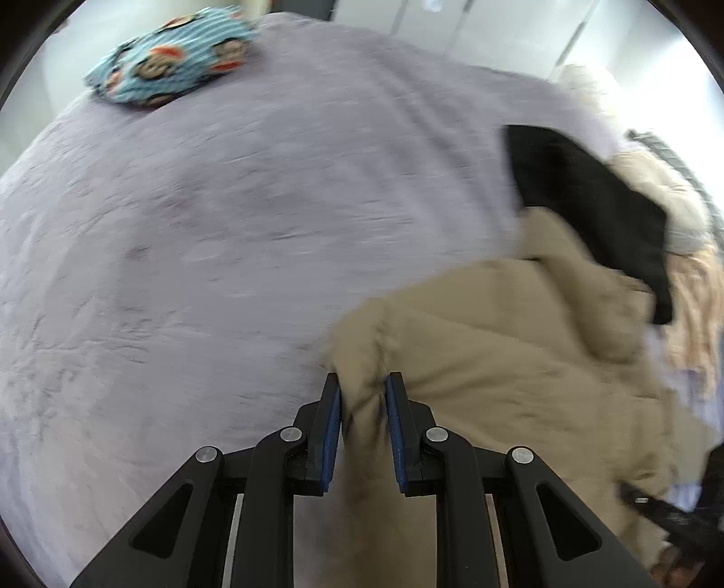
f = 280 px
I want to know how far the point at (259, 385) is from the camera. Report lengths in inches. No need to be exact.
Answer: about 5 in
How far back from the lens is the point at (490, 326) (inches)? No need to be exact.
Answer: about 6 in
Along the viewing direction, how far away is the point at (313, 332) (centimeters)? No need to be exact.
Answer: about 15 cm
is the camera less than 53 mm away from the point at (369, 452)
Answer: no
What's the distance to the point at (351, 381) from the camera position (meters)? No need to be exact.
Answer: about 0.12 m
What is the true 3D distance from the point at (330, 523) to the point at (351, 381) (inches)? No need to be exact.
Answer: about 3 in
